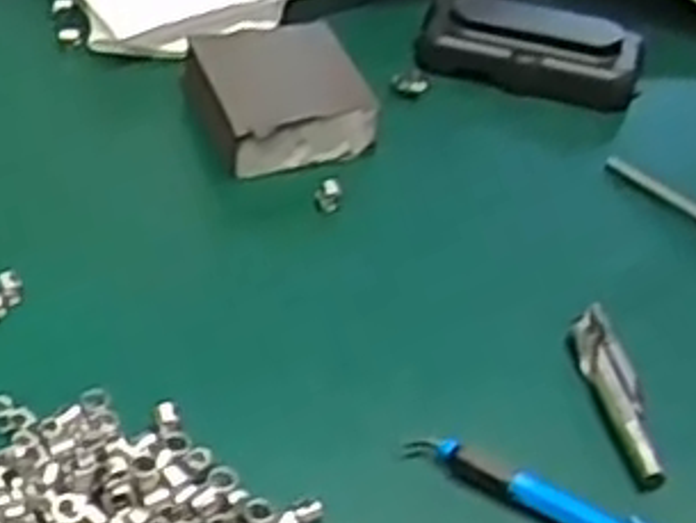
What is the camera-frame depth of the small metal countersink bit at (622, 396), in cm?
47.7
